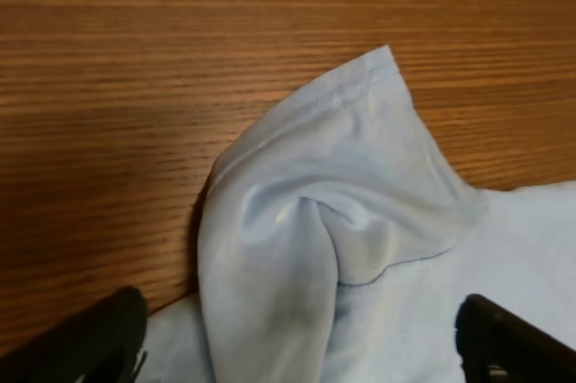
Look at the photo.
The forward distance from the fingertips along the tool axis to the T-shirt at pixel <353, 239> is 8.2 centimeters.
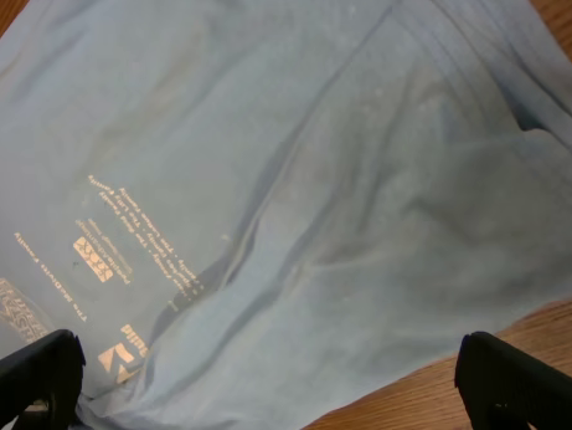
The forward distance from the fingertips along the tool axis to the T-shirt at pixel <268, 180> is 15.8 centimeters.
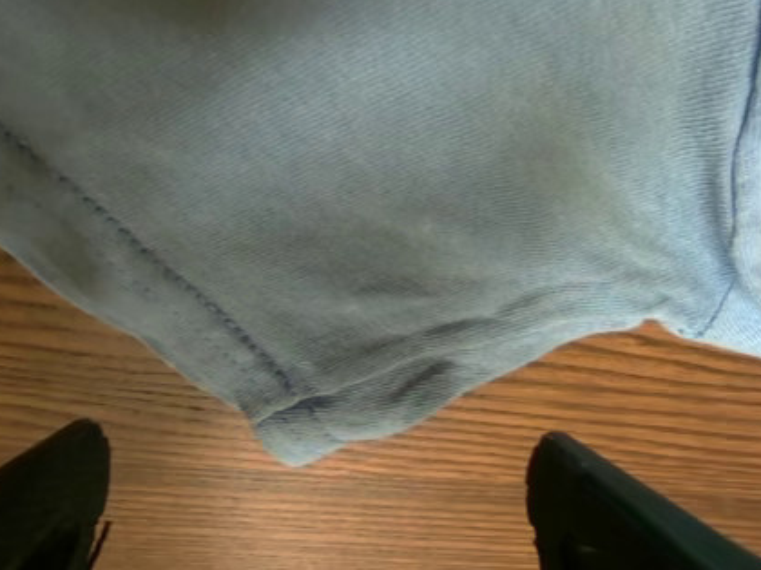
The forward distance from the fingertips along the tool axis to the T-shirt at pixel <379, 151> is 2.6 centimeters.
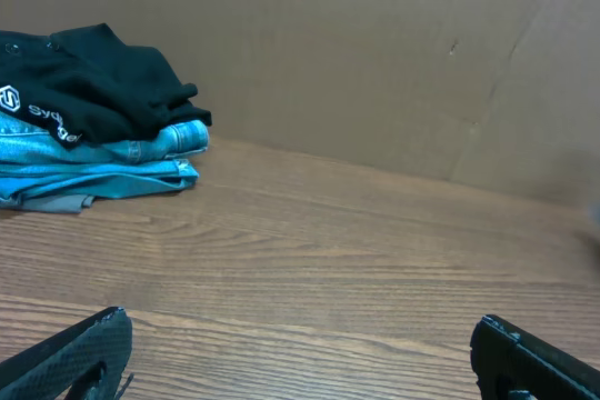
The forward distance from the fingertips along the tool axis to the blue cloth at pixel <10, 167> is 22.6 centimeters.
